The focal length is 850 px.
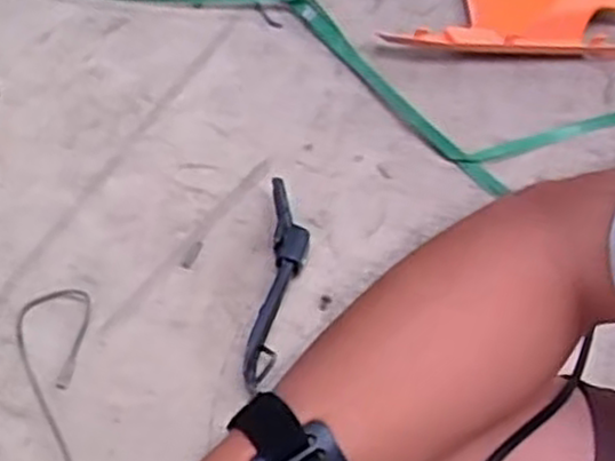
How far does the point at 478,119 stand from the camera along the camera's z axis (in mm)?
1112

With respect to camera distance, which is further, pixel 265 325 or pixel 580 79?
pixel 580 79

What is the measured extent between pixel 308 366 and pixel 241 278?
63.0cm

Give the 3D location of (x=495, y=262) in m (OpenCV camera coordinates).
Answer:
(0.078, 0.014, 0.356)

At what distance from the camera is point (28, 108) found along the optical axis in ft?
3.772

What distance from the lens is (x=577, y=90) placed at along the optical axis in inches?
45.71

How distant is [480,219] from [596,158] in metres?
0.770

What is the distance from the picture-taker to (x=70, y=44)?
1.227 meters

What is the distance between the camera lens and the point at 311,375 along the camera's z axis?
1.148ft

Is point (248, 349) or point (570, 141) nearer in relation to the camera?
point (248, 349)

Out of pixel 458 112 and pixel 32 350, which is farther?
pixel 458 112

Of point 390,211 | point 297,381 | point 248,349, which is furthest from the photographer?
point 390,211

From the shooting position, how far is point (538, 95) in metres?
1.149

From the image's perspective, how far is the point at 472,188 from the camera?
3.471 feet

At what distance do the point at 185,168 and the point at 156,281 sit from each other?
0.175 metres

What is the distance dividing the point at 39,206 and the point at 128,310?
0.205 m

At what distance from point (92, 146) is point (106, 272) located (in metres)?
0.195

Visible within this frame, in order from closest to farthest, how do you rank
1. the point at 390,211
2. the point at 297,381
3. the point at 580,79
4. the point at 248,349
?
the point at 297,381 → the point at 248,349 → the point at 390,211 → the point at 580,79

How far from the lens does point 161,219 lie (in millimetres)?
1043

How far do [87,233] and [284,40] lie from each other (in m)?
0.412

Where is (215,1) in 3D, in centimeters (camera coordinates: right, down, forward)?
(-13.5, -33.0, 126.0)

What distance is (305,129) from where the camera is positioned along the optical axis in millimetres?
1118

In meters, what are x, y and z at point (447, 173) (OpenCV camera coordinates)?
(0.173, -0.069, 1.073)
